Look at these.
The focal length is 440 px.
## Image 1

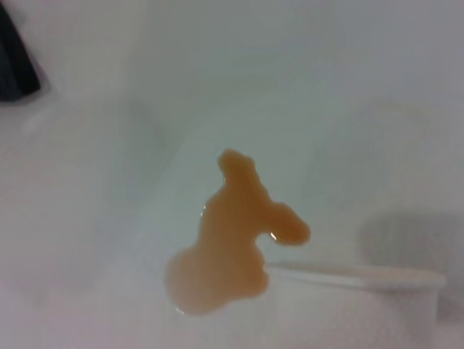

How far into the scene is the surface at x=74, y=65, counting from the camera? approx. 10.2 in
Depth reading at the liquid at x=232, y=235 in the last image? approx. 9.1 in
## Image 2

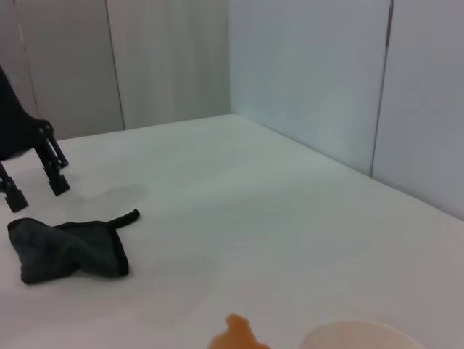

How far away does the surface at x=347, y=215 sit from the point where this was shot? approx. 20.4 in
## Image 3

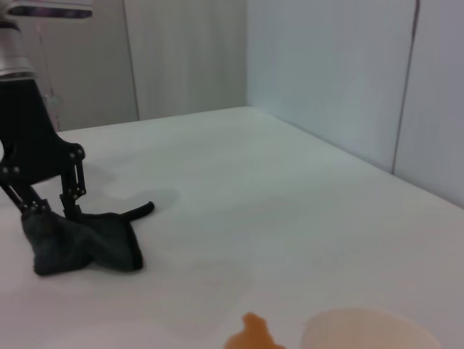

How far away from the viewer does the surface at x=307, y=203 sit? approx. 20.5 in
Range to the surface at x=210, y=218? approx. 19.3 in
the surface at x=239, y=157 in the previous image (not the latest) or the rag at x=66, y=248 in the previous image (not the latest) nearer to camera the rag at x=66, y=248 in the previous image (not the latest)
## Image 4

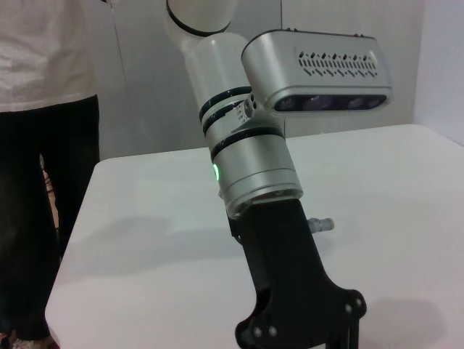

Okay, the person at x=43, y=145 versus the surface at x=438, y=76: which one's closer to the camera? the surface at x=438, y=76
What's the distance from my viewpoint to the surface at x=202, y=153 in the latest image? approx. 29.3 in
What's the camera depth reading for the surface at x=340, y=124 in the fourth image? approx. 57.5 in
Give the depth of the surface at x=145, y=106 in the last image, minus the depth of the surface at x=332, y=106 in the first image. 67.6 in
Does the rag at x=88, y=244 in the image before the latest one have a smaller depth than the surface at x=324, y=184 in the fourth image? yes
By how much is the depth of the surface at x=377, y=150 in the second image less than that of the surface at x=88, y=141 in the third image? 4.2 in
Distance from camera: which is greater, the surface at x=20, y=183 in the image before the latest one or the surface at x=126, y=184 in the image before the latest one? the surface at x=126, y=184 in the image before the latest one
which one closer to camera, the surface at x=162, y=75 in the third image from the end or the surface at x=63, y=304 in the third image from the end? the surface at x=63, y=304 in the third image from the end
